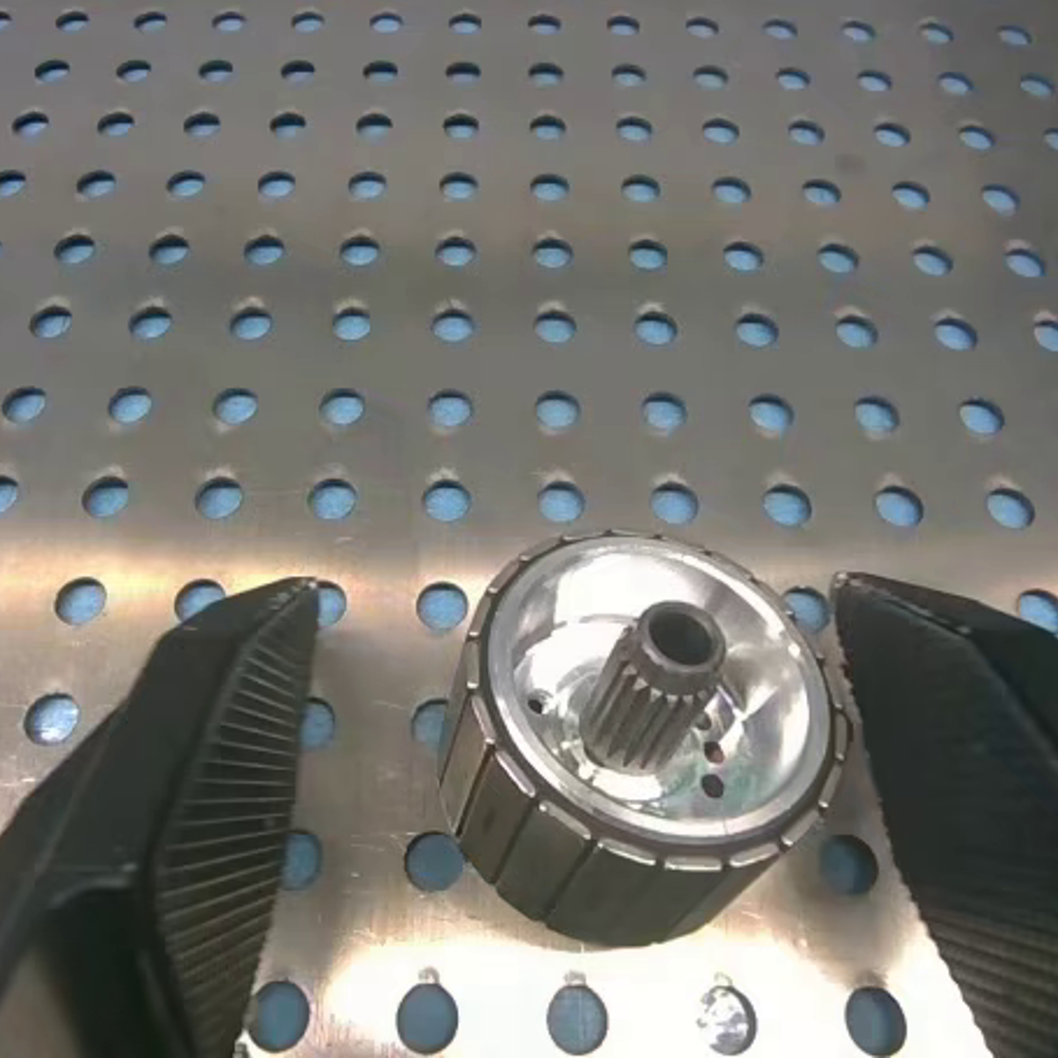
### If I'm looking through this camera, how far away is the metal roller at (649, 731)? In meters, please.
About 0.085 meters

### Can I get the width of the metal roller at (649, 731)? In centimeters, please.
About 3.7 centimeters

